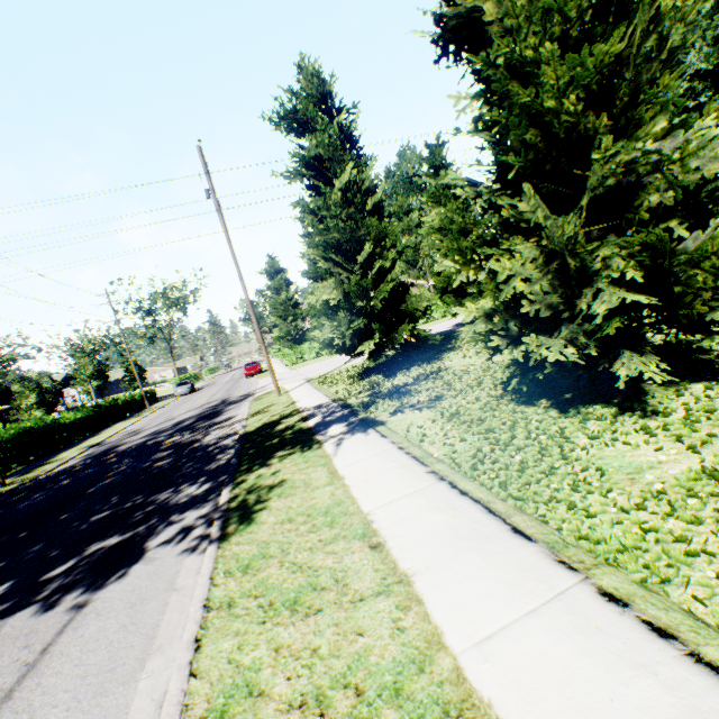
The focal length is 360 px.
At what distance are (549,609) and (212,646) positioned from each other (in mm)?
2820

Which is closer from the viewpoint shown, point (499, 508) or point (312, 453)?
point (499, 508)

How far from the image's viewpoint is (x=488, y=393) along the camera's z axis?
8.27 meters

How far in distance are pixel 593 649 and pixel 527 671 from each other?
0.44 meters

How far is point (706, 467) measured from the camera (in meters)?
3.60

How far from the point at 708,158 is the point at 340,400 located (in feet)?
32.4

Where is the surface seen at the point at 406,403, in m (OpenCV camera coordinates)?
(1.24, 1.18, 9.52)

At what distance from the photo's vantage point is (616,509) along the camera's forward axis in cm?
351

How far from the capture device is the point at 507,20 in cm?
461

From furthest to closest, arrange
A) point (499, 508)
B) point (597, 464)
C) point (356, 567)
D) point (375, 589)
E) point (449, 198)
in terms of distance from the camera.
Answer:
1. point (449, 198)
2. point (597, 464)
3. point (499, 508)
4. point (356, 567)
5. point (375, 589)

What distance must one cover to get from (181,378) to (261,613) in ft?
207

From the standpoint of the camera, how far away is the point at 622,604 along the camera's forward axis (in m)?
2.46

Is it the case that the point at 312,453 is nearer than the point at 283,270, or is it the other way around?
the point at 312,453

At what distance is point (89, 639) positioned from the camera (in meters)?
3.93

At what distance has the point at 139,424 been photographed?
25.1 metres

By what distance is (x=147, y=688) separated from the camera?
10.1 ft

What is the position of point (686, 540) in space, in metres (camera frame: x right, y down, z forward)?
(2.67, 1.48, 2.93)

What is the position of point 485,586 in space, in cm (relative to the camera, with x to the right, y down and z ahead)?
(103, 186, 294)

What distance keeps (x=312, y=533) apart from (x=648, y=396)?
5.48m

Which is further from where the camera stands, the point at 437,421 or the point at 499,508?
the point at 437,421

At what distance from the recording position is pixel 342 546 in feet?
13.3

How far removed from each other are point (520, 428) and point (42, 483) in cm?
1702

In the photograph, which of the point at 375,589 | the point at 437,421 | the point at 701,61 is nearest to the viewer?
the point at 375,589
